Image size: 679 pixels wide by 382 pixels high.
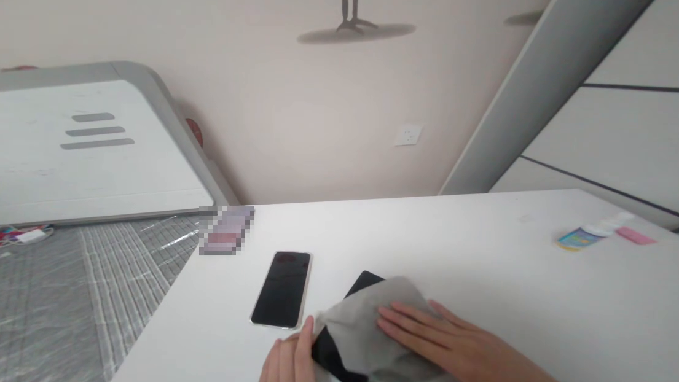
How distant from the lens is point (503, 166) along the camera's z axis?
2.596ft

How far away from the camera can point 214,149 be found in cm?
70.2

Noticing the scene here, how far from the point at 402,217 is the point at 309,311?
1.018 feet

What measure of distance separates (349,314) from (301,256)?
0.136 m

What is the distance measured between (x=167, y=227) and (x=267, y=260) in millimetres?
595

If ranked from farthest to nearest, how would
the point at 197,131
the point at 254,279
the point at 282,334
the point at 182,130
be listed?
the point at 197,131, the point at 182,130, the point at 254,279, the point at 282,334

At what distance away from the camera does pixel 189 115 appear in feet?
1.976

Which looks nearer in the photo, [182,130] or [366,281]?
[366,281]

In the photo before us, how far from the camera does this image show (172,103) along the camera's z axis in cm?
46.2

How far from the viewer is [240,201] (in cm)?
84.7

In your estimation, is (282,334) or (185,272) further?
(185,272)

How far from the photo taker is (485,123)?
783 millimetres

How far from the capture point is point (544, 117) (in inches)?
26.04

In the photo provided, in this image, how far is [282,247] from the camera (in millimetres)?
379

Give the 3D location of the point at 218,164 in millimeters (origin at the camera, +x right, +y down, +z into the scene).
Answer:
(-479, -139, 719)

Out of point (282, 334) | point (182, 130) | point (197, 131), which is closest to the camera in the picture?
point (282, 334)

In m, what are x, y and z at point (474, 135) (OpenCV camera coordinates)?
(0.494, -0.271, 0.831)

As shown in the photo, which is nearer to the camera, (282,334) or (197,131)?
(282,334)

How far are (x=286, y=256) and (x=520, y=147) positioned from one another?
2.790 feet

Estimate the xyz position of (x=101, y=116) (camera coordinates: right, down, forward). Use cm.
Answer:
(-58.8, -24.6, 41.7)

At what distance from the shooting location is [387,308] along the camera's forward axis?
0.886 feet

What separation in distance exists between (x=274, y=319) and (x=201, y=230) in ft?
0.916

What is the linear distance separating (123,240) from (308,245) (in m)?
0.748
